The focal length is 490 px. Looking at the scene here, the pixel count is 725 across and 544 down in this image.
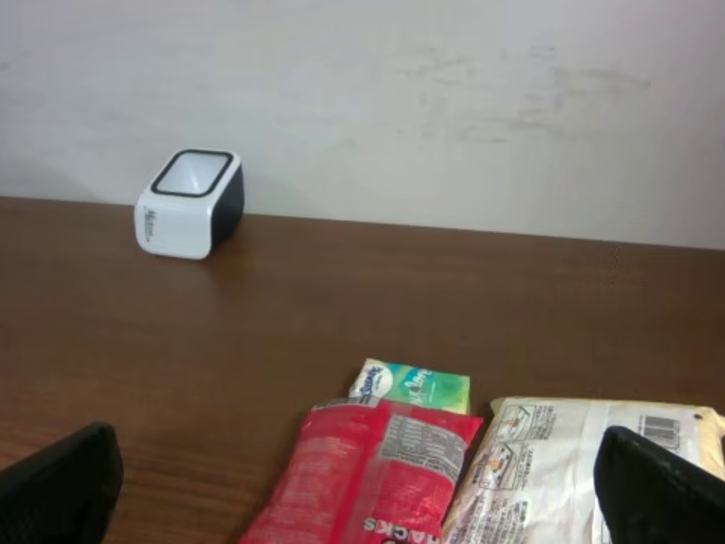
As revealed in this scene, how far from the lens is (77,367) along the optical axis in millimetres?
371

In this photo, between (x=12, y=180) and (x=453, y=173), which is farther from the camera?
(x=12, y=180)

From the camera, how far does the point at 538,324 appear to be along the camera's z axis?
1.459ft

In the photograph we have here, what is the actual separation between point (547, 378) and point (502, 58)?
346mm

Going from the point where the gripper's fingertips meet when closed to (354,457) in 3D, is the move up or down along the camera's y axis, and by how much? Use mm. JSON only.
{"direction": "down", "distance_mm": 62}

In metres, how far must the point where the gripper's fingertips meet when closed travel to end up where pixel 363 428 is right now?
0.183

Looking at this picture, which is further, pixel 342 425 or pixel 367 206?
pixel 367 206

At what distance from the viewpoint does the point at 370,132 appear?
584 mm

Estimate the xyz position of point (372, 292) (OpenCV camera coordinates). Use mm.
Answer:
(10, 20, 484)

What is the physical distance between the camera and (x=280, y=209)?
64.8cm

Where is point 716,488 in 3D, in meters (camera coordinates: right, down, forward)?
(0.049, 0.030, 0.068)

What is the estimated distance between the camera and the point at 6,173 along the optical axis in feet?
2.207

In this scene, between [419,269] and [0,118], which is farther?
[0,118]

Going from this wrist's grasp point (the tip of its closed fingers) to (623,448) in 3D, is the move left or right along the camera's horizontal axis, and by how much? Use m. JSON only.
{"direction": "right", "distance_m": 0.047}

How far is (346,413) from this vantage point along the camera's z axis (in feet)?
0.923

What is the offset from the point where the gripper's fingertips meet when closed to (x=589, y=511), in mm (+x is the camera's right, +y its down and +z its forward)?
(109, 78, 136)

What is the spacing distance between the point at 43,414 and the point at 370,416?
228 millimetres

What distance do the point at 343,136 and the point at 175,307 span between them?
283mm

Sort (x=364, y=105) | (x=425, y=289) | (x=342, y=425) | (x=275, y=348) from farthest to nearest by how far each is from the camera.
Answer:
(x=364, y=105) → (x=425, y=289) → (x=275, y=348) → (x=342, y=425)

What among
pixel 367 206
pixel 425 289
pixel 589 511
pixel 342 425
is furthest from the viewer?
pixel 367 206

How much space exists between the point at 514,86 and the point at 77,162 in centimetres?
56.5

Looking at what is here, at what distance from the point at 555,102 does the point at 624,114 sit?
77 millimetres

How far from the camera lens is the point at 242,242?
0.573 meters

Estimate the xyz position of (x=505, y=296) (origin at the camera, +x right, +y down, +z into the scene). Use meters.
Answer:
(0.140, 0.025, 0.484)

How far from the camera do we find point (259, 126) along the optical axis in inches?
23.50

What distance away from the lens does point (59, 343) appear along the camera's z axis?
1.301 feet

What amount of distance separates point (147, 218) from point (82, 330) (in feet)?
0.492
